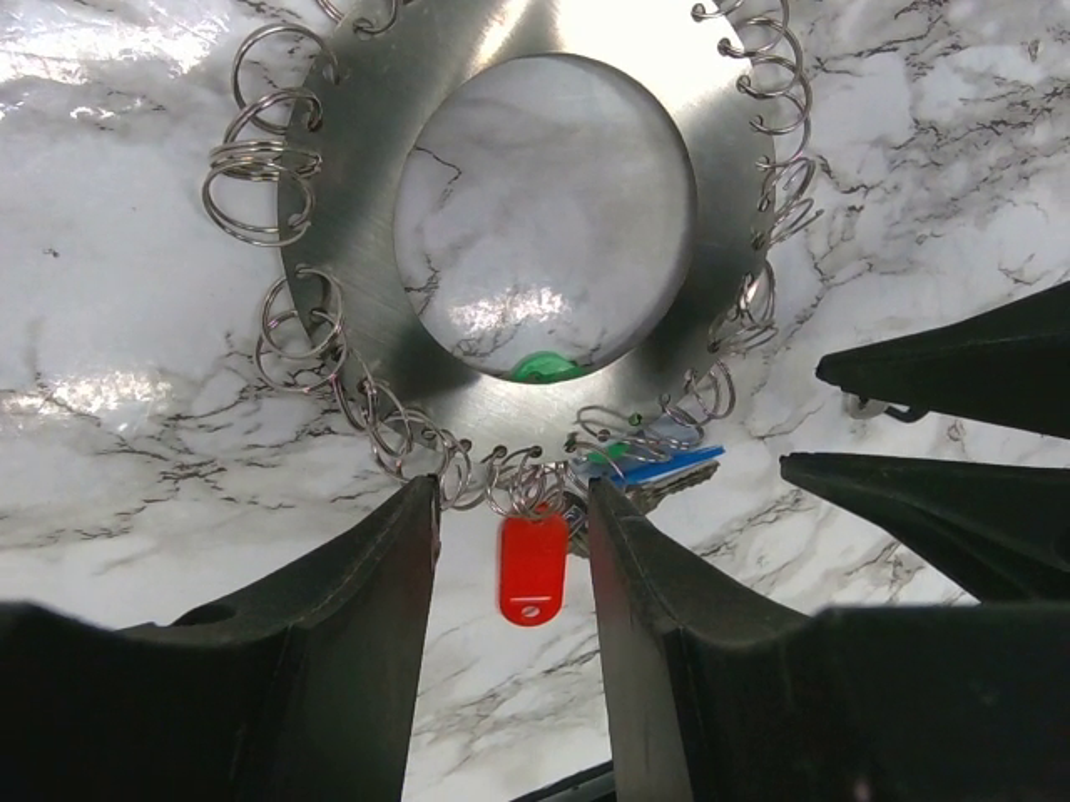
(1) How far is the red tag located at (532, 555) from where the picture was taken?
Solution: About 22.0 cm.
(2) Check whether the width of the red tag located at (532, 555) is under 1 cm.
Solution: No.
